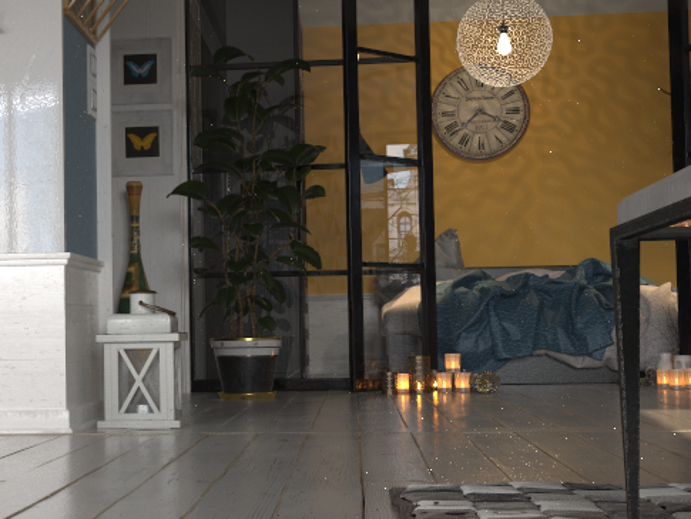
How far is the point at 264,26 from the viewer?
6.96 m

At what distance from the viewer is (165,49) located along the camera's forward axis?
679 cm

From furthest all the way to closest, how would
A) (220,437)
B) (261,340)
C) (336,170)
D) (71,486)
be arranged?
1. (336,170)
2. (261,340)
3. (220,437)
4. (71,486)

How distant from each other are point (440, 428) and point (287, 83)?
3.24 metres

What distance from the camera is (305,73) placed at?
22.8 ft

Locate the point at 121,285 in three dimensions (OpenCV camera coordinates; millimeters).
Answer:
(-1207, 142, 6731)

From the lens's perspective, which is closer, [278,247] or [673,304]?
[278,247]

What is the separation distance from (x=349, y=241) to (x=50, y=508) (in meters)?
4.17

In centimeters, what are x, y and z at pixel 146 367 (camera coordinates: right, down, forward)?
(-68, 37, 428)

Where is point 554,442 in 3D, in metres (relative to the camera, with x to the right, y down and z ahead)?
(0.58, 0.51, 3.61)

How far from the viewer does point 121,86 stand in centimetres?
678

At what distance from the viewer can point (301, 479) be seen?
8.96 ft

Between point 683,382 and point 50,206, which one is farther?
point 683,382

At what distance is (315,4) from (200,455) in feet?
13.5

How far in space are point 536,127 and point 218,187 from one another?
11.3 feet

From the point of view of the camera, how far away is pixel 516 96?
9562 mm

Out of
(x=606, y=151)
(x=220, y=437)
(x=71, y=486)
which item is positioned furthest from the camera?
(x=606, y=151)

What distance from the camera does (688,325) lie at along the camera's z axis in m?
6.82

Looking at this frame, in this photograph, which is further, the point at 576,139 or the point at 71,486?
the point at 576,139

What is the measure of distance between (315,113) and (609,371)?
7.27 ft

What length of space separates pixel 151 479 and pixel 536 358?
4818 mm

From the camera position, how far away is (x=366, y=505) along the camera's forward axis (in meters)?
2.35

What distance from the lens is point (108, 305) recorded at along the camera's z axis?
4.65 meters
